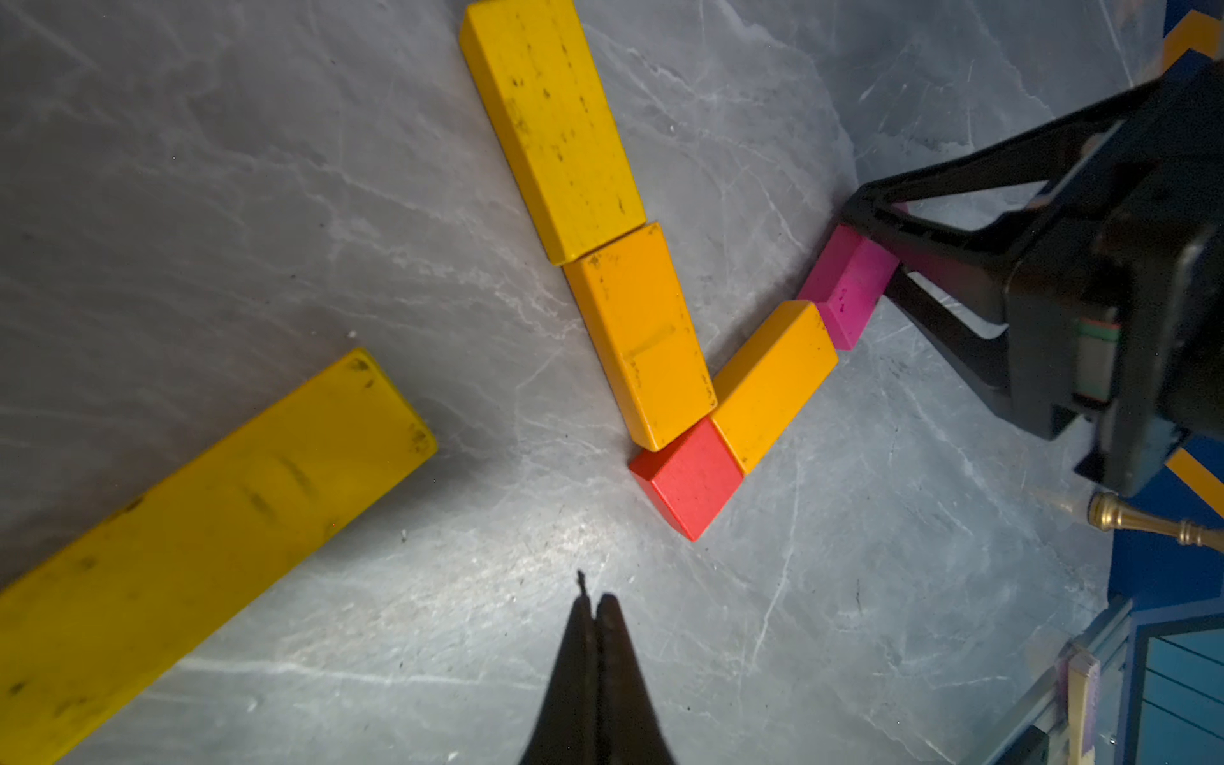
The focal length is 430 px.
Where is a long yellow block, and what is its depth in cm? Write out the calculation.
Position in the image: (622, 282)
Edge pixels: (610, 244), (685, 430)
Span in the image = √((685 - 610)² + (430 - 244)²) = 201 px
Real span ≈ 6.0 cm
Distance from the camera = focal length · real span / span in the image = 430 · 6.0 / 201 = 12.8 cm
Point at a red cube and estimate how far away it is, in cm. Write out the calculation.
Position in the image: (690, 476)
Edge pixels: (655, 505), (732, 455)
Span in the image = √((732 - 655)² + (505 - 455)²) = 92 px
Real span ≈ 3.3 cm
Distance from the camera = focal length · real span / span in the image = 430 · 3.3 / 92 = 15.4 cm
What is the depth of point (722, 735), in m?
0.187
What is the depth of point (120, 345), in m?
0.090
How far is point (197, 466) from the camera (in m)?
0.086
